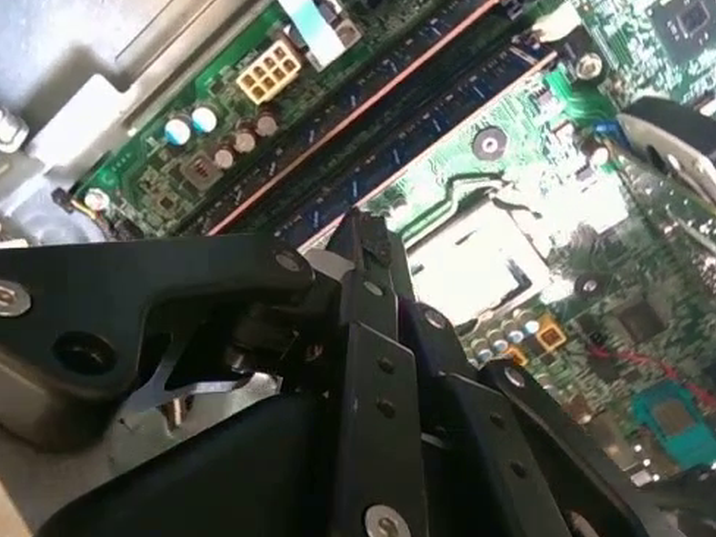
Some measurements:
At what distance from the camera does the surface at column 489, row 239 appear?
About 21.5 cm.

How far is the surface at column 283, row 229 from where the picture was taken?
About 19.8 cm.

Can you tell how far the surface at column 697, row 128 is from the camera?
About 14.5 cm.

